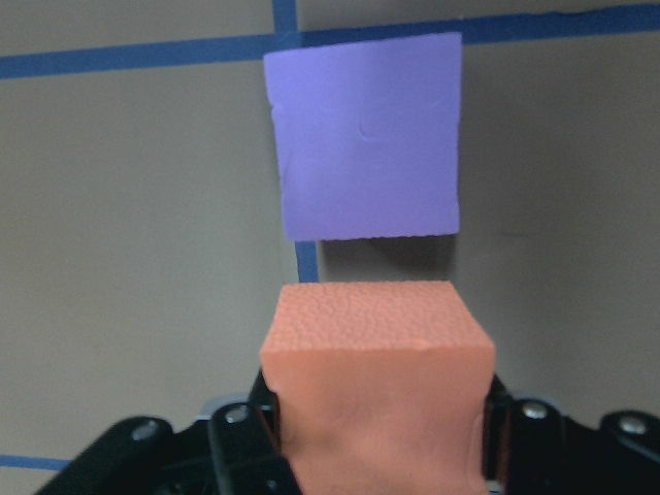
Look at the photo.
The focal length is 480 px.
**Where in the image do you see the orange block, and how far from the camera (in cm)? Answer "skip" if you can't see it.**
(377, 351), 12.5 cm

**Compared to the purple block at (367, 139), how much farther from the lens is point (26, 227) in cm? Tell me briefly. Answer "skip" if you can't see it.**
The difference in camera distance, point (26, 227) minus the purple block at (367, 139), is 9.8 cm.

